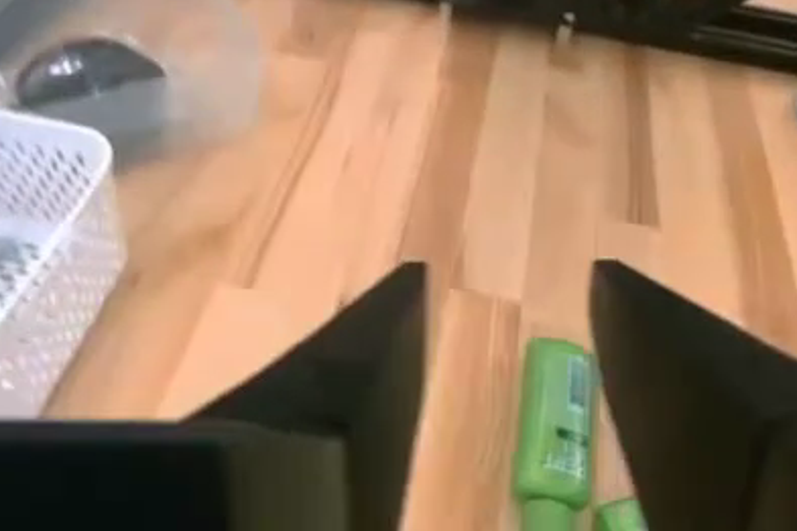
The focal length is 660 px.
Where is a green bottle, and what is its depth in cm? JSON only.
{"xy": [556, 450], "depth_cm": 30.2}
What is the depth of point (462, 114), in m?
0.497
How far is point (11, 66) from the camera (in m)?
0.427
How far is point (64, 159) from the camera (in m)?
0.342
